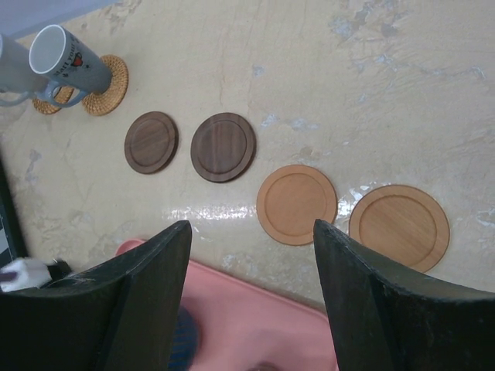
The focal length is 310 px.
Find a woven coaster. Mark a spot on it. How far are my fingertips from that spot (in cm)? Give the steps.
Where the fingertips would meet: pixel (250, 226), depth ~ 14.9 cm
Woven coaster: pixel (98, 104), depth ~ 47.2 cm
Forward = object depth - fingertip depth = 47.2 - 14.9 = 32.3 cm
Right of the fingertips ~ -24.1 cm
Down from the fingertips ~ -15.2 cm
Distance = sqrt(forward**2 + right**2 + down**2) = sqrt(32.3**2 + (-24.1)**2 + (-15.2)**2) = 43.1 cm
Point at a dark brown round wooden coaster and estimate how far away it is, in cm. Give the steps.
Pixel: (224, 141)
Opposite edges: (223, 113), (223, 182)
Apparent span = 182 - 113 = 69 px
True span ~ 8.8 cm
Depth = focal length * true span / apparent span = 310 * 8.8 / 69 = 39.5 cm
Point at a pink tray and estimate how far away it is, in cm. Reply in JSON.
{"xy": [250, 326], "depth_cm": 33.8}
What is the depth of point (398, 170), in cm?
30.8
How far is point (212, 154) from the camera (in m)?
0.38
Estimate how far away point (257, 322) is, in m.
0.34
